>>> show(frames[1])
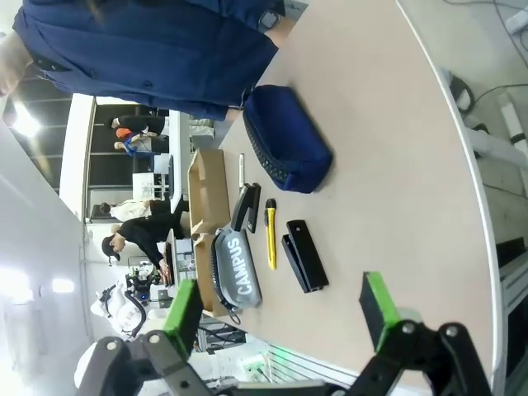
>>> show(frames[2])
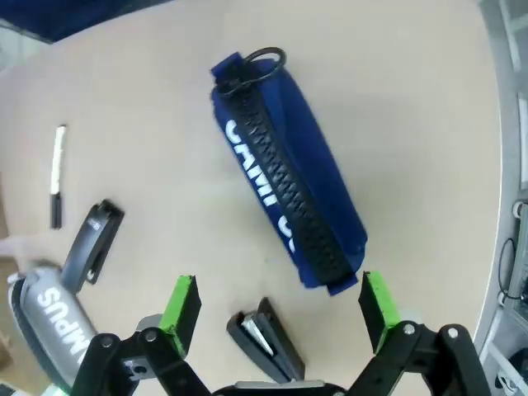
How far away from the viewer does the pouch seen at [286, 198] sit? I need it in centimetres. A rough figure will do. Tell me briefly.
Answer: About 22 cm from the camera.
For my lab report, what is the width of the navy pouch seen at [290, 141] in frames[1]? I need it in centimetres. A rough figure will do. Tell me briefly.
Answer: Roughly 11 cm.
